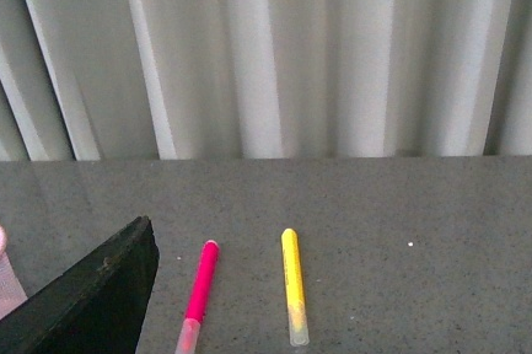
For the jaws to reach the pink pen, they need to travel 10.9 centimetres to the left, 28.8 centimetres down and 21.0 centimetres forward.
